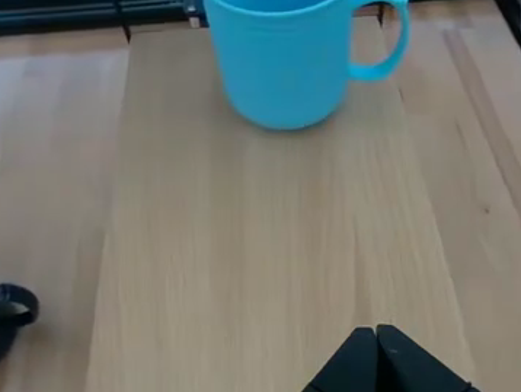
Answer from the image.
> Measured only along the gripper's pointing direction, how far away from the fingertips is the blue mug?
Around 7.3 inches
> For the gripper to line up with the blue mug, what vertical move in the end effector's frame is needed?
Up by 3.3 inches
> How far left or right of the fingertips is the blue mug?
Left by 1.5 inches
